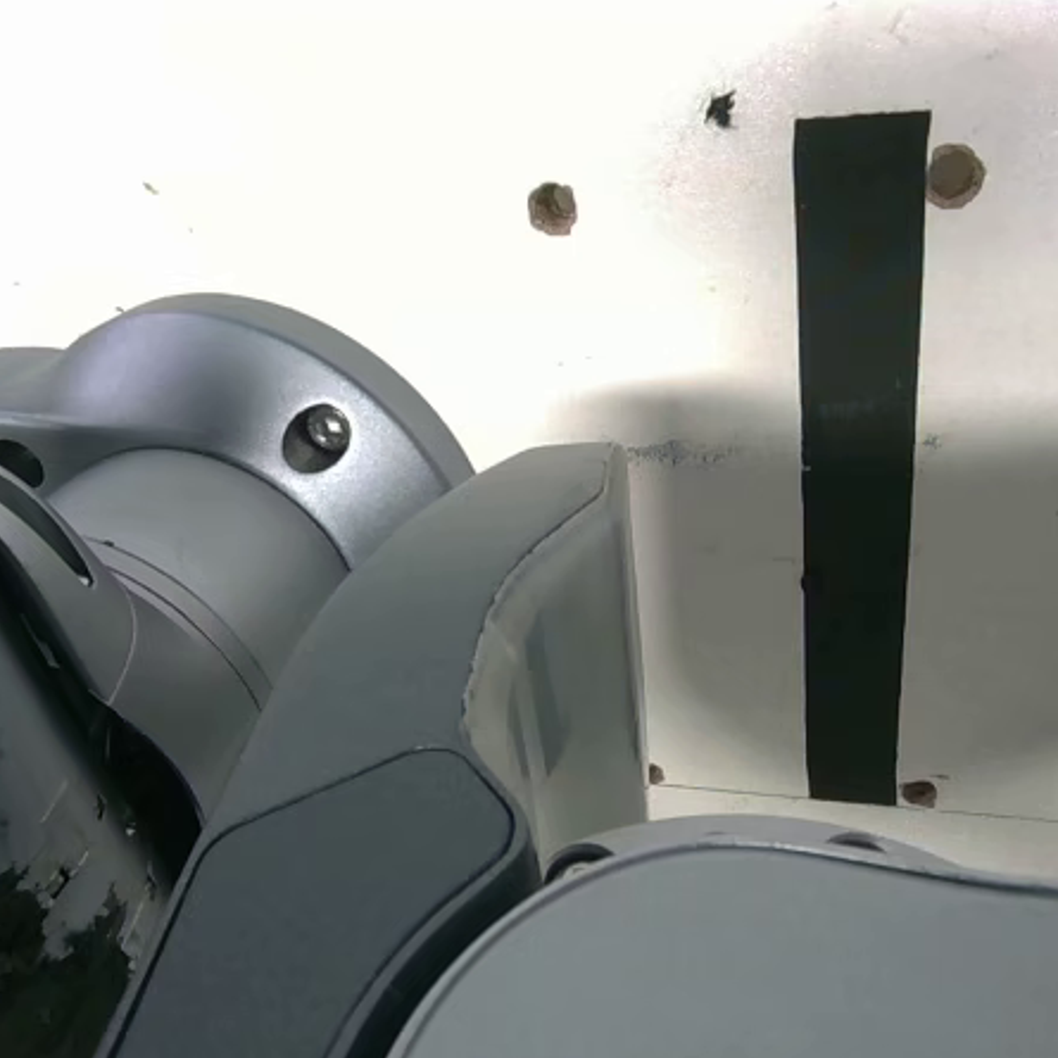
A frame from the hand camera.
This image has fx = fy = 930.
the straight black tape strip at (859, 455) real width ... 0.8 inches
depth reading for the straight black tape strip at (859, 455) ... 6.7 inches
